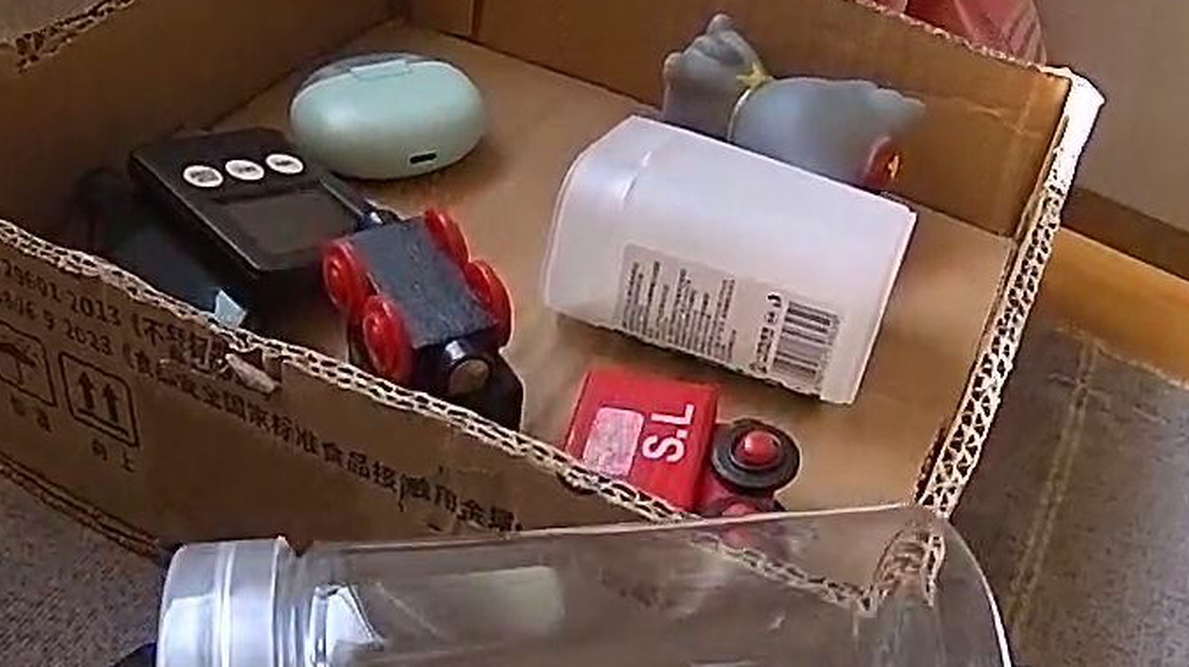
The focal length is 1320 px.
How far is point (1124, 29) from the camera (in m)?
1.311
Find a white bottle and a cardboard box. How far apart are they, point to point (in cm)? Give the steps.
White bottle: at (740, 261), depth ≈ 30.9 cm
Cardboard box: at (154, 419), depth ≈ 25.5 cm
Difference in the image plane ≈ 12.8 cm
Depth difference = 30.9 - 25.5 = 5.4 cm
Distance = √(difference in the image plane² + depth difference²) = √(12.8² + 5.4²) = 13.9 cm
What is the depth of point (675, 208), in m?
0.315
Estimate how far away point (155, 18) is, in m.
0.354
